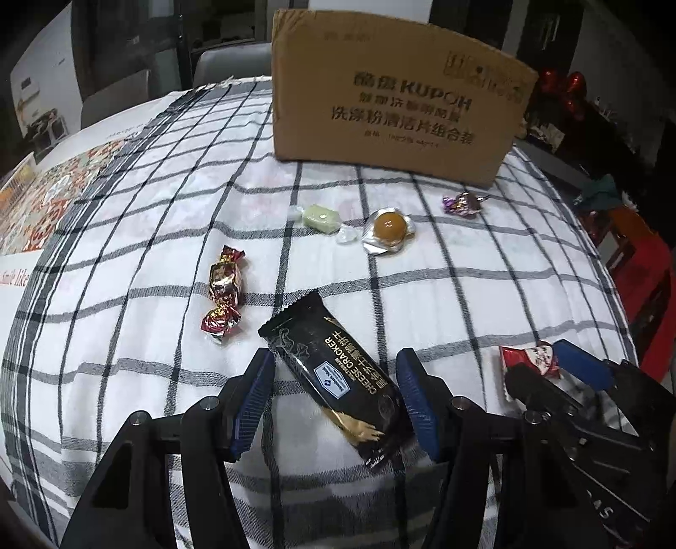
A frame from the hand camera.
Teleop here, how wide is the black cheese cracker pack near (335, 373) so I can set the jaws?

0.035 m.

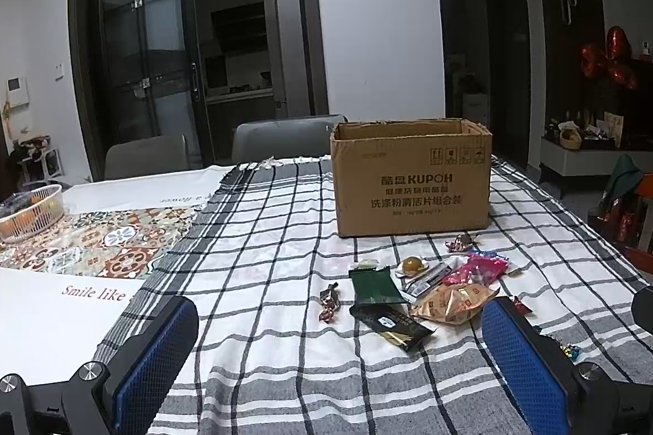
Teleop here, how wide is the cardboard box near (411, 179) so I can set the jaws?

0.231 m.

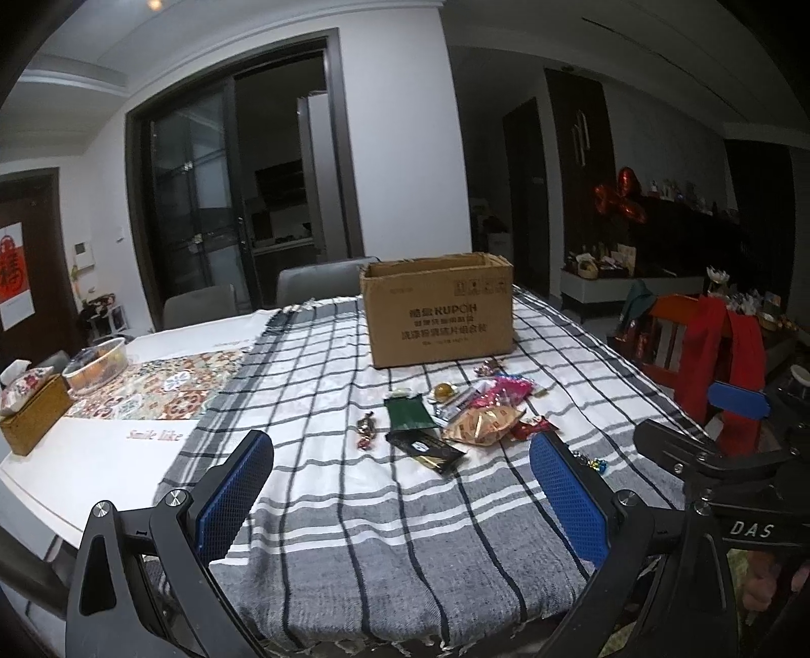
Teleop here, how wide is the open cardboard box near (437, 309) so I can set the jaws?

0.230 m.

